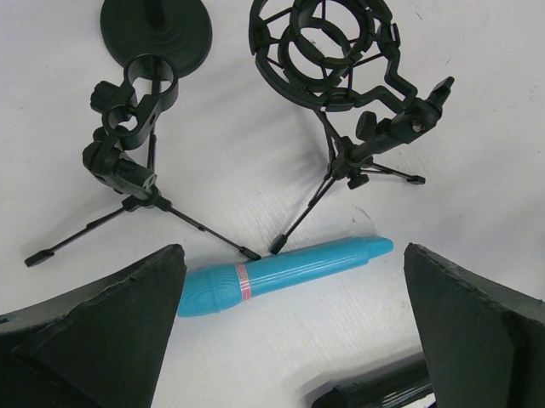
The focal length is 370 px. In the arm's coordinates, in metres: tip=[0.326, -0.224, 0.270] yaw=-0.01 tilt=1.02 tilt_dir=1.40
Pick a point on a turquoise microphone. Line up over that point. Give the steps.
Turquoise microphone: at (224, 285)
Where the gripper would land: (240, 252)
Offset right in the image ≈ -0.017 m
Offset up in the image ≈ -0.030 m
Image right, in the arm's axes = (cos(yaw), sin(yaw)) = (cos(-0.01), sin(-0.01)) = (1.000, -0.010)
Image up, in the arm's axes = (-sin(yaw), cos(yaw)) = (0.010, 1.000)
Move = offset right * image right + offset up * image up = -0.017 * (1.000, -0.010) + (-0.030) * (0.010, 1.000) = (-0.017, -0.030) m
Target = tip + move = (0.326, -0.224) + (-0.017, -0.030) = (0.309, -0.254) m
Distance to move = sqrt((-0.017)^2 + (-0.030)^2) = 0.034 m
Lined up before the move (within 0.02 m)? 0.034 >= 0.02, so no
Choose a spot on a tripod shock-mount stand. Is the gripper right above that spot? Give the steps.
Tripod shock-mount stand: at (381, 136)
Where the gripper would land: (240, 252)
Offset right in the image ≈ 0.086 m
Offset up in the image ≈ 0.085 m
Image right, in the arm's axes = (cos(yaw), sin(yaw)) = (cos(-0.01), sin(-0.01)) = (1.000, -0.010)
Image up, in the arm's axes = (-sin(yaw), cos(yaw)) = (0.010, 1.000)
Move = offset right * image right + offset up * image up = 0.086 * (1.000, -0.010) + 0.085 * (0.010, 1.000) = (0.087, 0.084) m
Target = tip + move = (0.326, -0.224) + (0.087, 0.084) = (0.413, -0.140) m
Distance to move = sqrt(0.087^2 + 0.084^2) = 0.121 m
Lined up (within 0.02 m)? 0.121 >= 0.02, so no
